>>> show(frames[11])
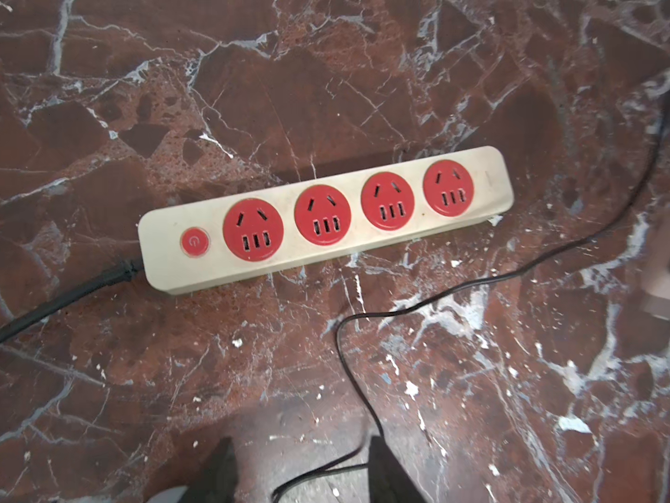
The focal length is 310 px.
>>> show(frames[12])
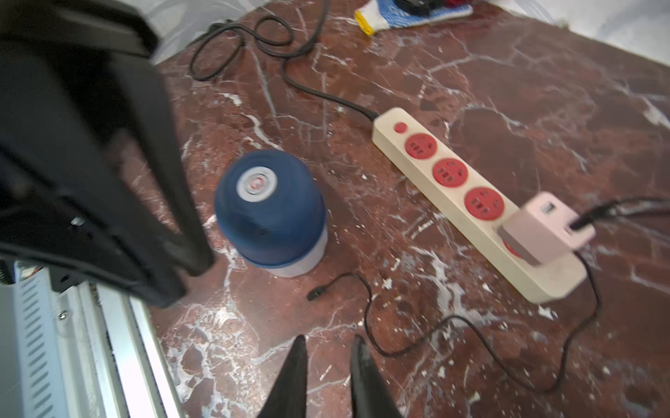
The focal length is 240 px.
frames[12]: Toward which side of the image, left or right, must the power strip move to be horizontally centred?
left
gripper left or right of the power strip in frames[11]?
right
